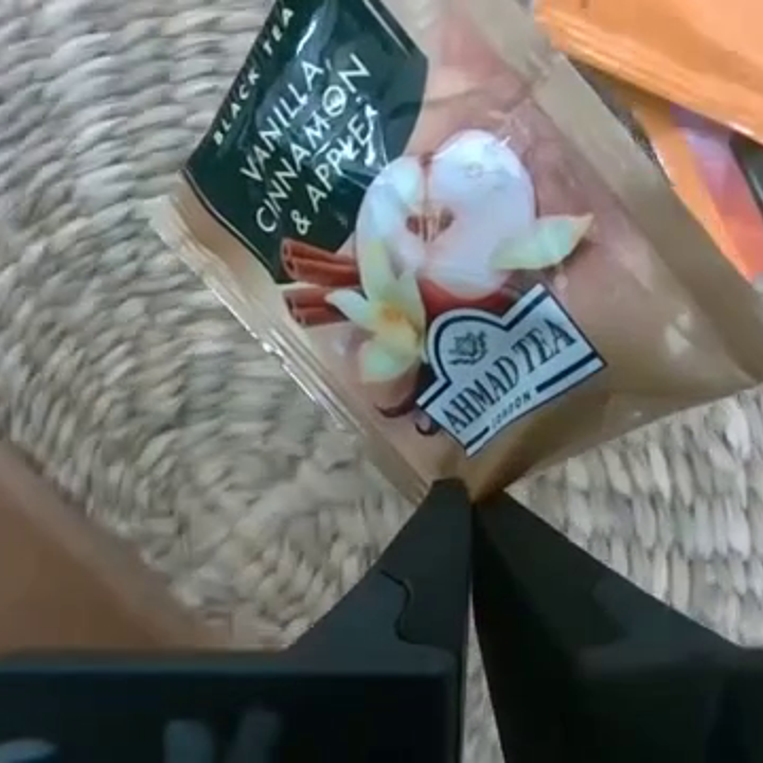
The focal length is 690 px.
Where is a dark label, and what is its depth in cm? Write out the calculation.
Location: (316, 117)
Opposite edges: (231, 87), (377, 169)
Apparent size = sqrt((377 - 231)^2 + (169 - 87)^2) = 167 px
True size ≈ 2.6 cm
Depth = focal length * true size / apparent size = 690 * 2.6 / 167 = 10.7 cm
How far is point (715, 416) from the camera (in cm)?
13.8
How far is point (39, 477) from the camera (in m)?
0.163
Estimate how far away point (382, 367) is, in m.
0.110
